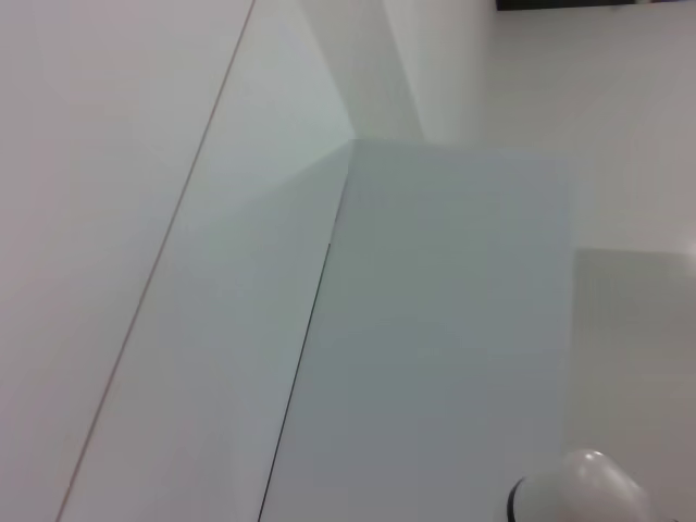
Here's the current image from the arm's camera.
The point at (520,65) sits 281.2 centimetres from the camera.
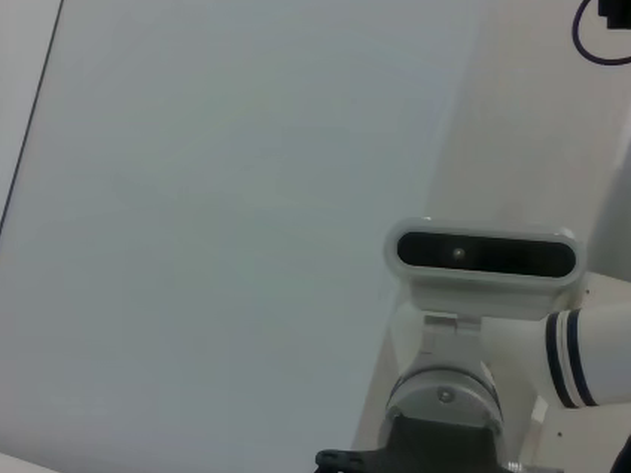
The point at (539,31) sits 195.0 centimetres from the camera.
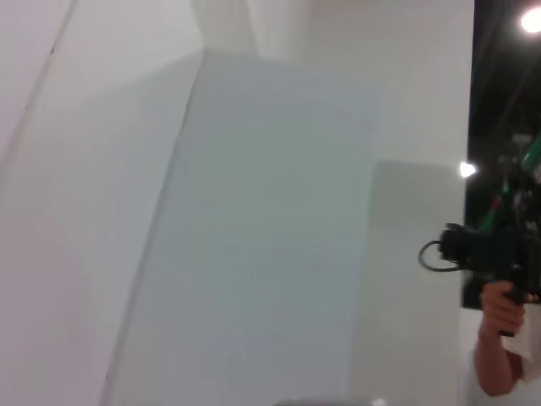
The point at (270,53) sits 186.6 centimetres from the camera.
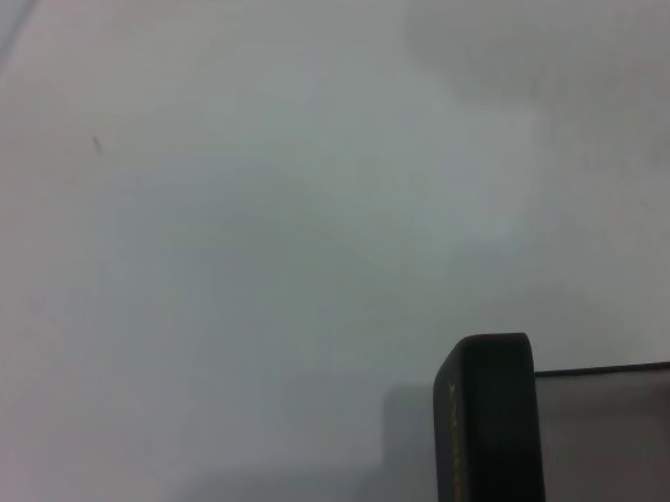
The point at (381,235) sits 31.6 centimetres from the camera.
